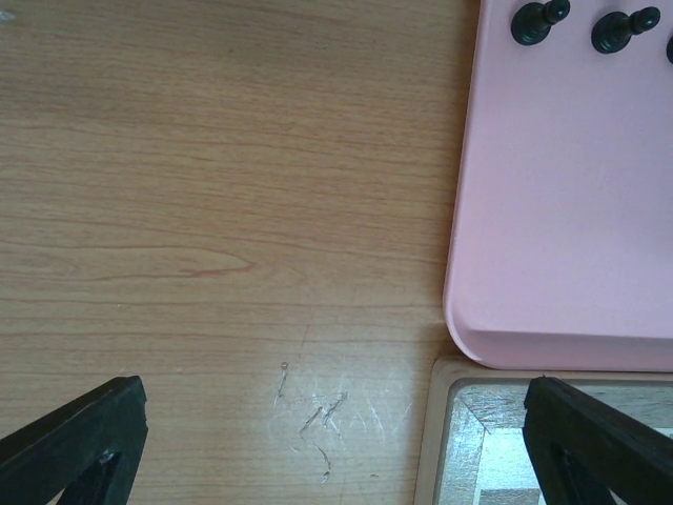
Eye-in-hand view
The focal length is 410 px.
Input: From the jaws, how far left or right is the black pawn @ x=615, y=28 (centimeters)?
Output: 11.4 cm to the right.
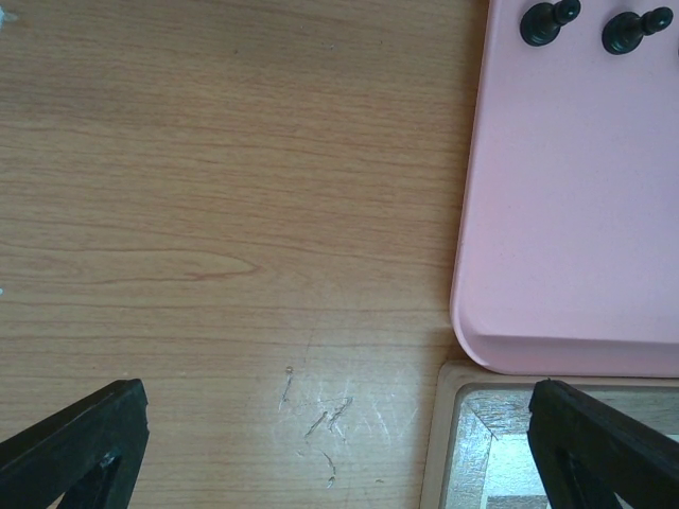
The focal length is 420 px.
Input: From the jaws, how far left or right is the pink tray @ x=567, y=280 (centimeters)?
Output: 10.8 cm to the right.
